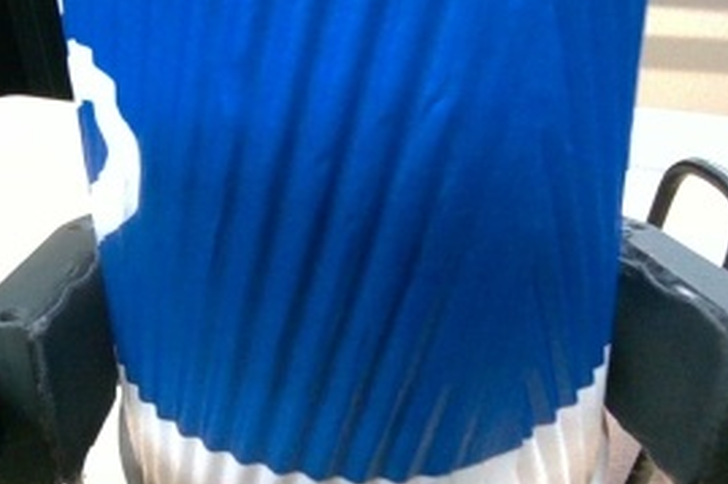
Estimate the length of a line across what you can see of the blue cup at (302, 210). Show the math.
True span ≈ 5.7 cm
Edge pixels: (93, 210), (621, 210)
Span in the image = 621 − 93 = 528 px
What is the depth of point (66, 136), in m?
0.54
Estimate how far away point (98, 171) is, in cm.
6.3
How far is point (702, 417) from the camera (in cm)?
6.8
